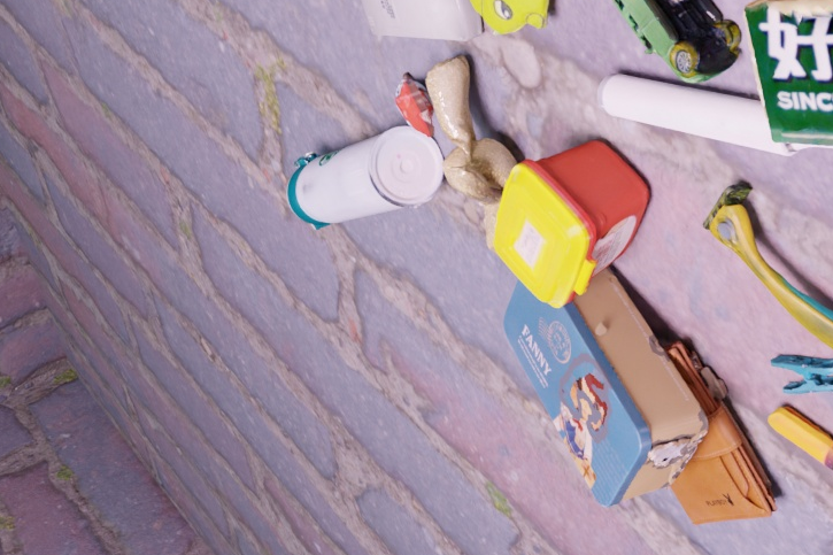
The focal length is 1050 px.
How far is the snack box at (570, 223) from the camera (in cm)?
69.3
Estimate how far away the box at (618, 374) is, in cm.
73.1
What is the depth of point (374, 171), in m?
0.91
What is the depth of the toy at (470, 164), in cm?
77.1
